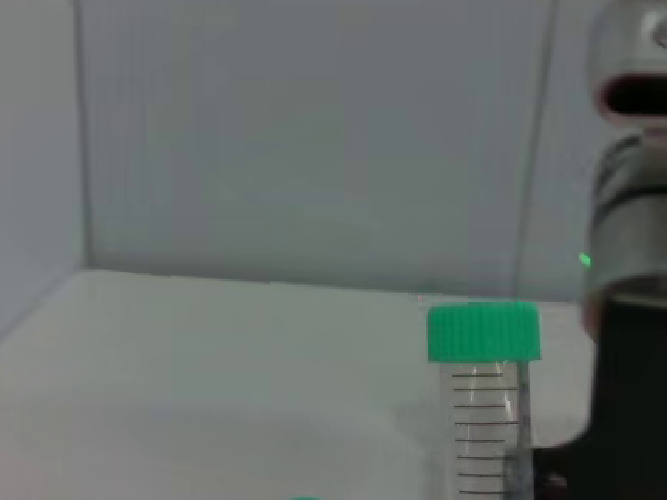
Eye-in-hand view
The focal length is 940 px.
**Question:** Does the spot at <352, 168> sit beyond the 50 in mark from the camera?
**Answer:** No

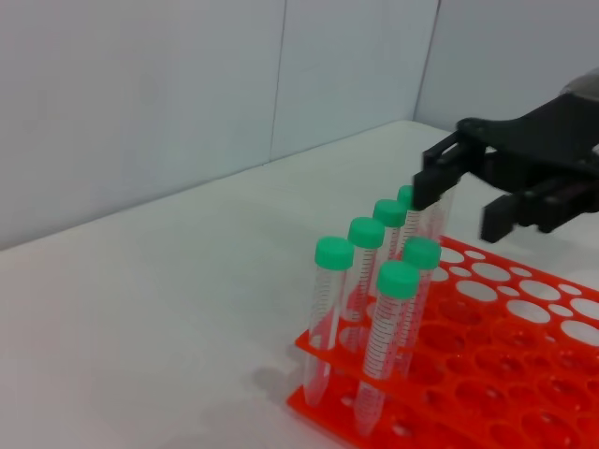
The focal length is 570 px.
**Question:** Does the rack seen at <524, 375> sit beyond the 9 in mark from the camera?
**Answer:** Yes

